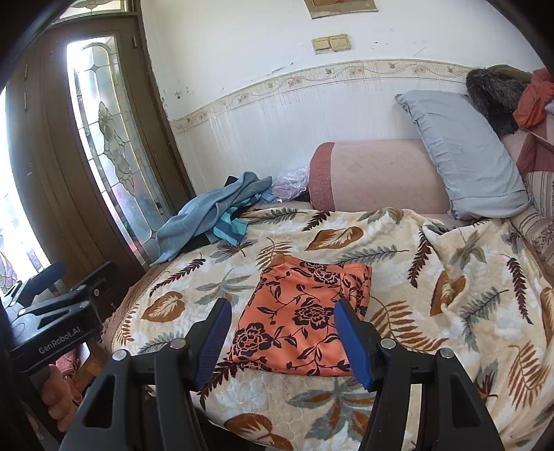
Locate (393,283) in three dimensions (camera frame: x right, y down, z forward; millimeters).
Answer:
(254, 88, 428)

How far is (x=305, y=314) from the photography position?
1.178 feet

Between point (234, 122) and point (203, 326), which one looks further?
point (234, 122)

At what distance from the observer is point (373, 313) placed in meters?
0.383

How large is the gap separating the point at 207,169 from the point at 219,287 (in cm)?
100.4

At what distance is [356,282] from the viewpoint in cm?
41.1

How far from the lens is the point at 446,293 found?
1.066 ft

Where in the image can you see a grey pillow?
(464,152)

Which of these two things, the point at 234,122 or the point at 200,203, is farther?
the point at 234,122

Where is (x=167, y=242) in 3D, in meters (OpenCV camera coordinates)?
(-0.436, -0.008, 0.734)

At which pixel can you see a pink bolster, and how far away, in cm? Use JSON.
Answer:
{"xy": [374, 173], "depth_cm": 67.0}

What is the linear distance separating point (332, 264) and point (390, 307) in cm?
19.1

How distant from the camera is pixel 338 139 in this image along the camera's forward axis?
899 millimetres

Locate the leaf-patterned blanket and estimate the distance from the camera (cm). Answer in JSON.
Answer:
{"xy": [433, 305], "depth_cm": 34.6}

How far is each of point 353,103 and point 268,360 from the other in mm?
1004

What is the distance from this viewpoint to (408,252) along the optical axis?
1.587 ft

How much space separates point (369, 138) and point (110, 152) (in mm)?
1288

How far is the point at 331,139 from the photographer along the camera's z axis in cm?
91.0

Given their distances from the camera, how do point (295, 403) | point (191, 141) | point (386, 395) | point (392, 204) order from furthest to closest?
point (191, 141) > point (392, 204) > point (295, 403) > point (386, 395)

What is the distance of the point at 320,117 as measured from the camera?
0.862 metres
